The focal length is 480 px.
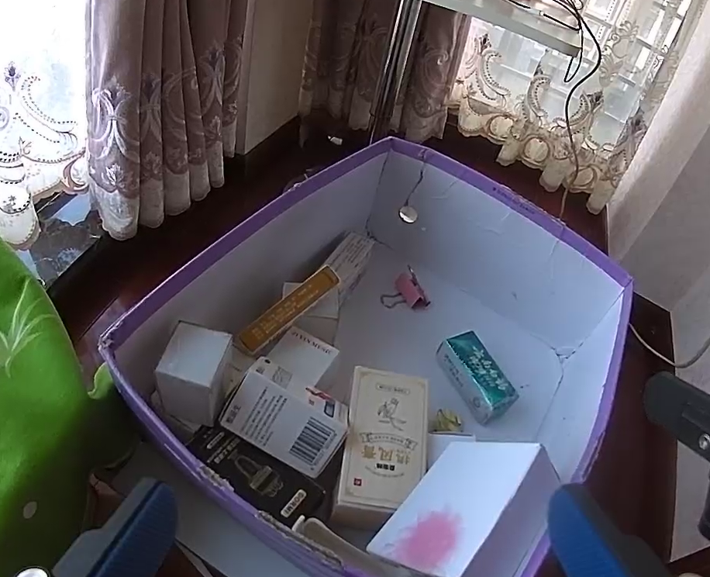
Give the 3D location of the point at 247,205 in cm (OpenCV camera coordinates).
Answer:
(-28.7, -22.8, 125.0)

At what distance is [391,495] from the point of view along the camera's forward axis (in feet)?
0.829

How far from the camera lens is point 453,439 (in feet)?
0.978

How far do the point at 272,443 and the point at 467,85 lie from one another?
1.445m

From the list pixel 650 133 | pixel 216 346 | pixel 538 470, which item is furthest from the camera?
pixel 650 133

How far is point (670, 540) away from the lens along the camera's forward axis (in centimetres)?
72.7

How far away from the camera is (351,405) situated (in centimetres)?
29.2

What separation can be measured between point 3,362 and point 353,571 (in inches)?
8.31

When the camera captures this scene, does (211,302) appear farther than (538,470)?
Yes

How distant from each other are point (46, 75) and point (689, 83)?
1533 millimetres

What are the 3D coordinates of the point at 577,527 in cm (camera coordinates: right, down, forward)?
(4.8, 5.0, 8.5)

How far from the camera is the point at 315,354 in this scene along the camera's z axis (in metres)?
0.326

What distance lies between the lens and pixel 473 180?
1.290ft

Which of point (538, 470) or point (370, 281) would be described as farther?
point (370, 281)

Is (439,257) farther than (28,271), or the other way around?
(439,257)

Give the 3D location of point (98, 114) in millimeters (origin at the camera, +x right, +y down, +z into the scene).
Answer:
(-501, -357, 800)

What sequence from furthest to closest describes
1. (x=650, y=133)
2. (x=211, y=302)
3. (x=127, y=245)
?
(x=650, y=133) > (x=127, y=245) > (x=211, y=302)

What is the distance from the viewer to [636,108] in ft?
3.816

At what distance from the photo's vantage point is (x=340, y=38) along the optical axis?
1.340 metres

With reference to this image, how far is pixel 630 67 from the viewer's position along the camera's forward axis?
111.2 cm

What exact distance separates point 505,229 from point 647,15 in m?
1.185

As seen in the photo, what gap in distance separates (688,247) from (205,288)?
4.069 ft

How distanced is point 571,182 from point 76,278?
1.408 m
